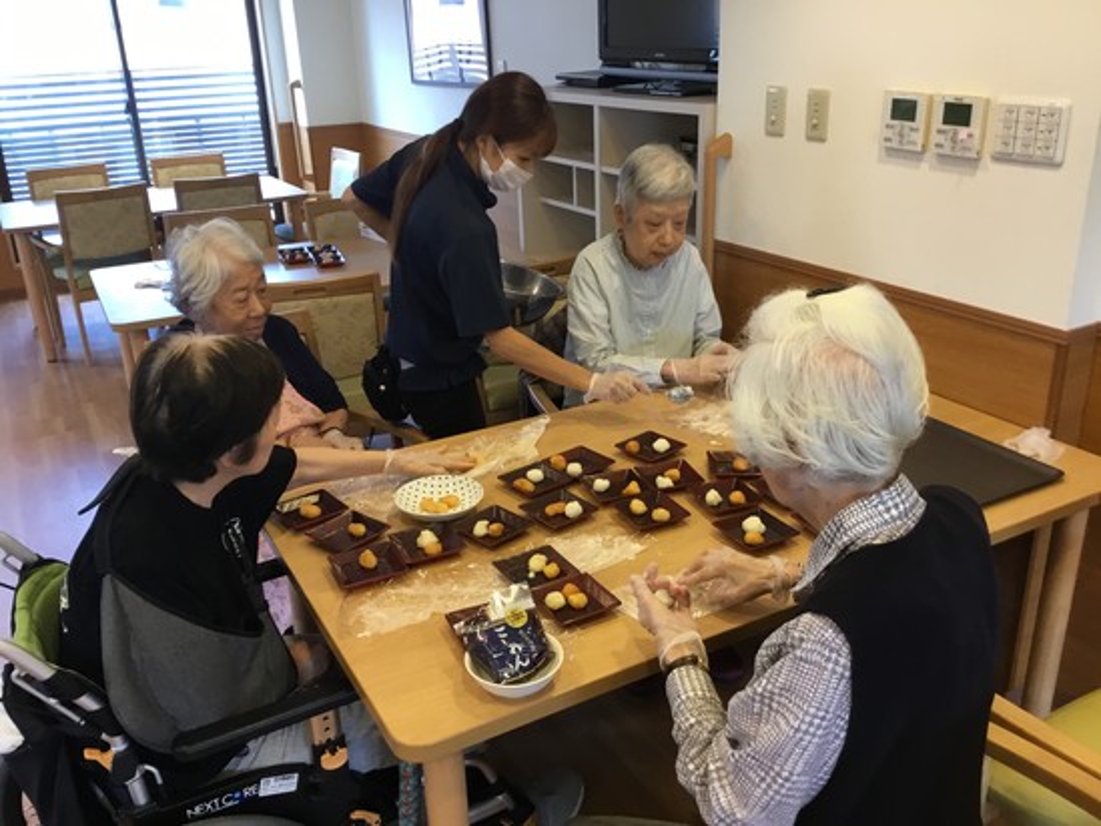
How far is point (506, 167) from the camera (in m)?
2.16
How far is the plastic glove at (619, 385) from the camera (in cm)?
231.6
